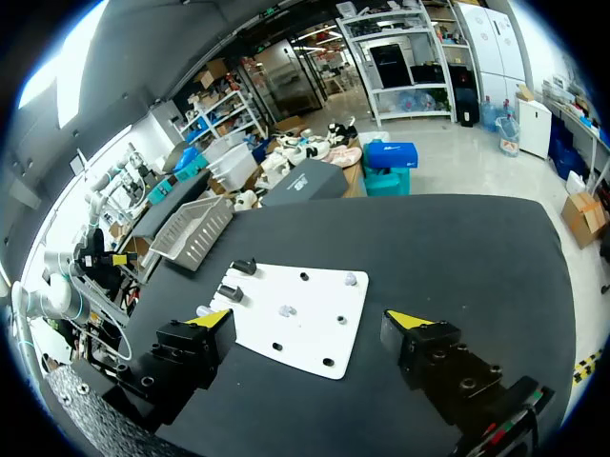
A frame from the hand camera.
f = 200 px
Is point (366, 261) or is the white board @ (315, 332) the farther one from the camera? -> point (366, 261)
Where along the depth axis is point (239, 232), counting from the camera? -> approx. 20.5 inches
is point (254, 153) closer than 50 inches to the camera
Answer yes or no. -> no
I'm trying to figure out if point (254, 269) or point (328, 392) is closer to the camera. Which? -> point (328, 392)
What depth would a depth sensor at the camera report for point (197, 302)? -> approx. 16.0 inches
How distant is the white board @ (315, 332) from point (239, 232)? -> approx. 14.3 inches
